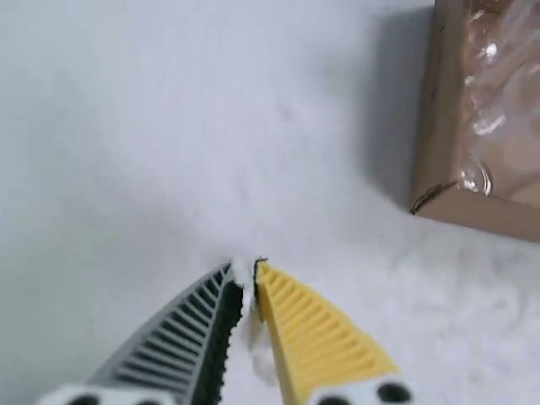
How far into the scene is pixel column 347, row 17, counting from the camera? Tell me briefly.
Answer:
It's about 0.253 m away.
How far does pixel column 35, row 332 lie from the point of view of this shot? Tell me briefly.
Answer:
0.200 m.
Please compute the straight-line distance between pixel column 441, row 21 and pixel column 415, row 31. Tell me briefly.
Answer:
Best guess: 0.027 m.
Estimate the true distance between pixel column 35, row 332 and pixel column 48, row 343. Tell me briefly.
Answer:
My estimate is 0.010 m.
